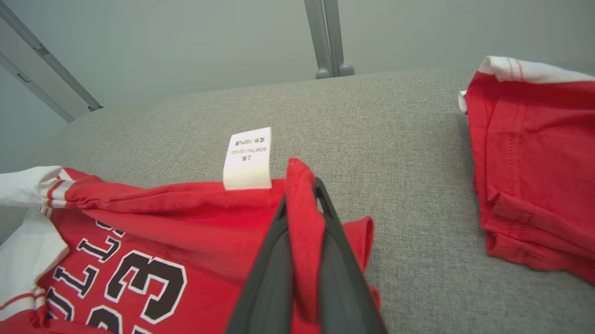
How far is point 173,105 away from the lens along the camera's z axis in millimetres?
383

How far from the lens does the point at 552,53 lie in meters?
0.440

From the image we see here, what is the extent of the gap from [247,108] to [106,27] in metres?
0.649

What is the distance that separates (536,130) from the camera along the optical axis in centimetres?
13.8

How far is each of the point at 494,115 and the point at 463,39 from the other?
44.6 cm

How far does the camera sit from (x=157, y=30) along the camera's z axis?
60.6 centimetres

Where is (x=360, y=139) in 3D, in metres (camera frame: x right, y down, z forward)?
(0.062, -0.026, 0.227)

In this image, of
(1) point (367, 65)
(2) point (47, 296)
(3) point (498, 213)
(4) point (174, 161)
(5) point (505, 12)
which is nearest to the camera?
(3) point (498, 213)

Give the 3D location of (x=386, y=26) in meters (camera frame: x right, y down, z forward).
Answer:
(0.193, -0.305, 0.496)

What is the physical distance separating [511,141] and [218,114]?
1.031 feet

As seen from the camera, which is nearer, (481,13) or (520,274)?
(520,274)

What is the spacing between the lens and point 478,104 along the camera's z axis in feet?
0.549

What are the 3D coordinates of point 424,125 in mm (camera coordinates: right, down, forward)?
(122, -38, 221)

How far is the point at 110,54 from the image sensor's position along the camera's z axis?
0.689 metres

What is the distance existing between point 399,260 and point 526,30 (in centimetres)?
57.4

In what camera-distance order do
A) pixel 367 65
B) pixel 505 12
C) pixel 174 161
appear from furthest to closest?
1. pixel 367 65
2. pixel 505 12
3. pixel 174 161

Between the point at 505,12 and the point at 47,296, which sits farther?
the point at 505,12

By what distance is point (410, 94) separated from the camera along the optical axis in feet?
0.865

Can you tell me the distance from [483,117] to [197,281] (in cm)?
23.2

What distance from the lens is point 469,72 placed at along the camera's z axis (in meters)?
0.276

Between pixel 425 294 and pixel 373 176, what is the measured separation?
0.091m

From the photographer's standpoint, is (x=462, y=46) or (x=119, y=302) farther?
(x=462, y=46)

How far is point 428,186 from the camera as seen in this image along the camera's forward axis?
6.97 inches
